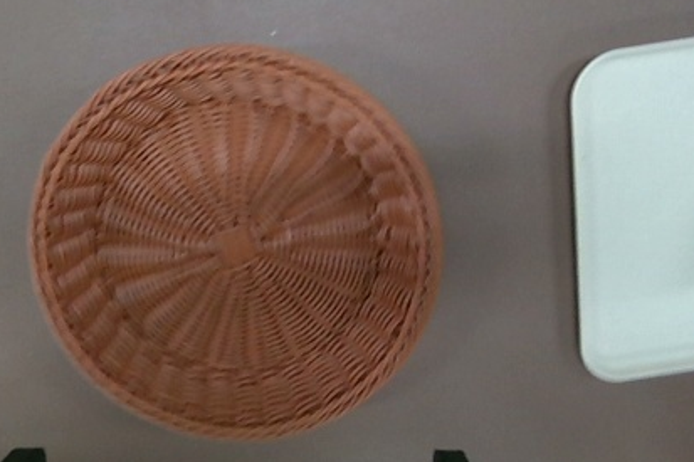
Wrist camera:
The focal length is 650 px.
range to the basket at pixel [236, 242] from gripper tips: 347 millimeters
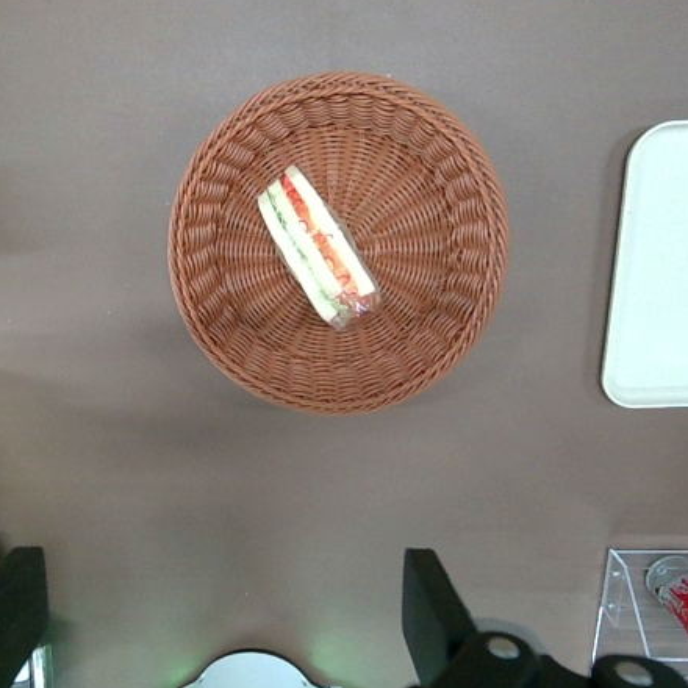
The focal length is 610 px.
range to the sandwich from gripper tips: 358 millimeters
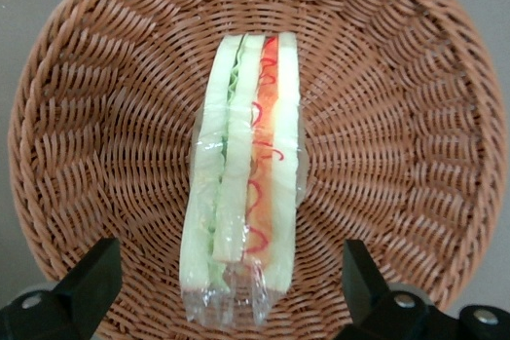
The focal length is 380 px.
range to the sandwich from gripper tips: 29 millimeters
